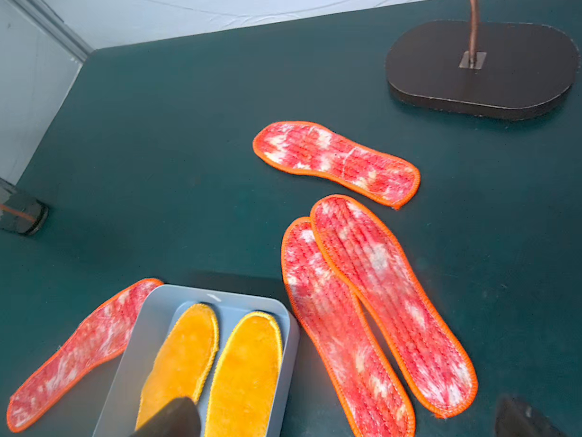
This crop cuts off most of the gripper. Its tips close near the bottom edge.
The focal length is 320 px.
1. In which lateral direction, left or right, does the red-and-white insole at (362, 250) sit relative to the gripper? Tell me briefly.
Confirmed: right.
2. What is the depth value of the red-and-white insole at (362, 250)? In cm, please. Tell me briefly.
About 35 centimeters from the camera.
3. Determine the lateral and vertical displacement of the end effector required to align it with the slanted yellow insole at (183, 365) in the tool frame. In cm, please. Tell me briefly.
Move 17 centimeters left and 18 centimeters down.
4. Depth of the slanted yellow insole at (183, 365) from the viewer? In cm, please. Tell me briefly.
Roughly 35 centimeters.
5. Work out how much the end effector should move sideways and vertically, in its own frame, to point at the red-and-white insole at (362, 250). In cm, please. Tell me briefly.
Shift 2 centimeters right and 8 centimeters down.
